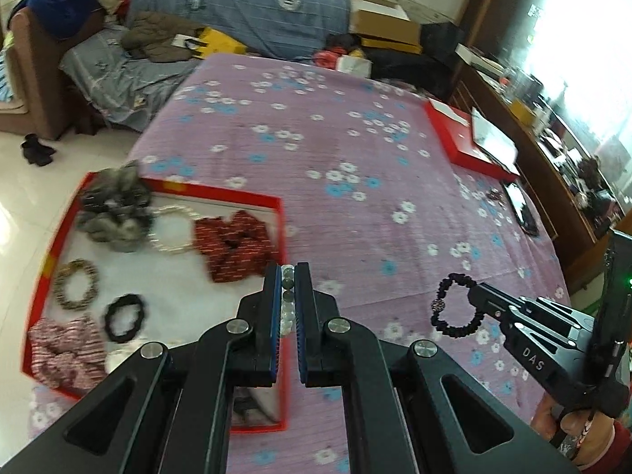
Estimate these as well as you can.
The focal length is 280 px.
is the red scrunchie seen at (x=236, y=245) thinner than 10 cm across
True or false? True.
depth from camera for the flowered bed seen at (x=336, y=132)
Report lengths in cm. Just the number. 51
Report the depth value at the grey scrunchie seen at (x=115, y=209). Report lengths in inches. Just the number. 10
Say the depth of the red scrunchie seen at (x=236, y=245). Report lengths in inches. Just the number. 11
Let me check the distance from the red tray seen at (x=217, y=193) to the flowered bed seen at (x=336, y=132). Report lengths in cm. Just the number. 28
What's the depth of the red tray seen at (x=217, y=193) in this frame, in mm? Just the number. 337
